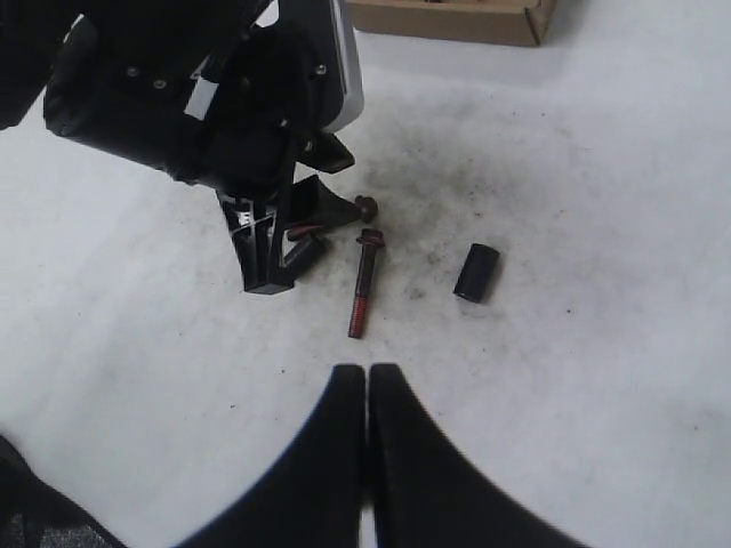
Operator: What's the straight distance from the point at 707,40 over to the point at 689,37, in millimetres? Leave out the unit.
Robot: 10
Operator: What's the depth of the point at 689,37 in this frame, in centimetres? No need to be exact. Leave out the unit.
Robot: 33
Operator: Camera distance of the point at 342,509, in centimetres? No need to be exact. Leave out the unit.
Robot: 7
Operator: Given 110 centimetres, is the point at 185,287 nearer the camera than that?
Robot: Yes
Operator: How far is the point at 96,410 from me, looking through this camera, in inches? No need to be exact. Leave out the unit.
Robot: 18
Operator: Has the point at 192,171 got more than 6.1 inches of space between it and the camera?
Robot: Yes
